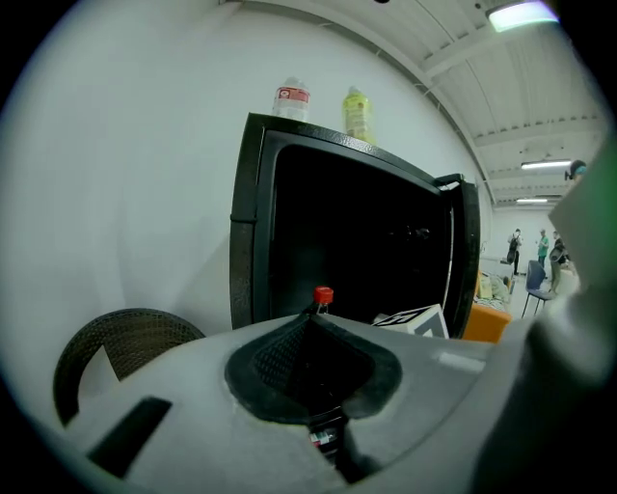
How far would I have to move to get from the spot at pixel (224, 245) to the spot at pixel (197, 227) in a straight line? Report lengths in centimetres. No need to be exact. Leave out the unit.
11
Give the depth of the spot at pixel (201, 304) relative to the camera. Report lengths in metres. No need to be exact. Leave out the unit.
0.42
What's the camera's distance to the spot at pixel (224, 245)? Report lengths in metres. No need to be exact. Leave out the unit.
0.45
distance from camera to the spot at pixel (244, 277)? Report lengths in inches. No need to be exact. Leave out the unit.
5
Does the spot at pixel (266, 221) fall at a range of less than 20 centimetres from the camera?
yep
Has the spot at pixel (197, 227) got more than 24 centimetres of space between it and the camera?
yep
